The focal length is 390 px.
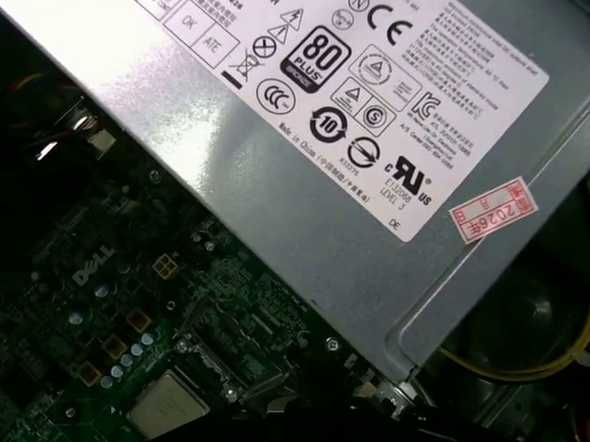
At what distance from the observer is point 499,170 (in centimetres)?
7.1

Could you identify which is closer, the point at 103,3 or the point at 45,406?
the point at 103,3

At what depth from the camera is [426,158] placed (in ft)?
0.23

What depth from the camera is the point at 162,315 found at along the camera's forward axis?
206mm

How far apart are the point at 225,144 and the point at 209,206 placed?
12 mm

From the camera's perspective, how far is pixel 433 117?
0.236 feet

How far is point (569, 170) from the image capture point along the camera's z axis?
0.07 m

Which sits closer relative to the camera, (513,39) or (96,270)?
(513,39)

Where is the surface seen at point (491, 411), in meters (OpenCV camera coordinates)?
(0.106, 0.103, 0.207)

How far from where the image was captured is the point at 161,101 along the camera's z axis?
0.07 metres

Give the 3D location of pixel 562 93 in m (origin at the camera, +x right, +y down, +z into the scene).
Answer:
(0.050, -0.024, 0.072)

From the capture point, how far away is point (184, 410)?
19.6 cm

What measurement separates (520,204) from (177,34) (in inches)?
2.81

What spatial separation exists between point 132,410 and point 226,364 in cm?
5.2

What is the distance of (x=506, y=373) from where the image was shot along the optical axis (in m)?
0.16

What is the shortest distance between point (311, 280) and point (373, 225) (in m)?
0.01

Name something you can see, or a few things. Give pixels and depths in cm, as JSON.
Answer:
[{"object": "grey power supply box", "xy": [309, 209], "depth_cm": 7.0}]
